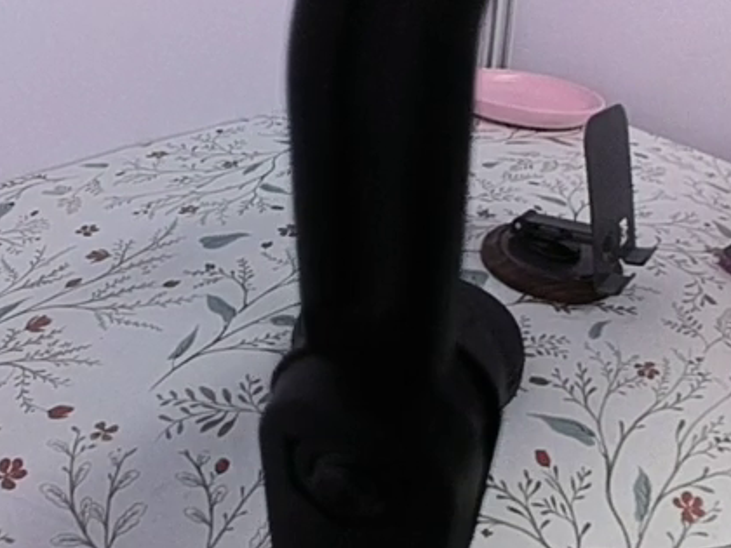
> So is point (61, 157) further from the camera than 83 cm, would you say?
No.
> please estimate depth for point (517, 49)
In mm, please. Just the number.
800
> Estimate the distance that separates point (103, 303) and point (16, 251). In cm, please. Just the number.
10.3
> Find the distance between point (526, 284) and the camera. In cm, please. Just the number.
33.7
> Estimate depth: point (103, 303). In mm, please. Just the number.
307
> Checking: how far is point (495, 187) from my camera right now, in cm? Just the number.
46.8
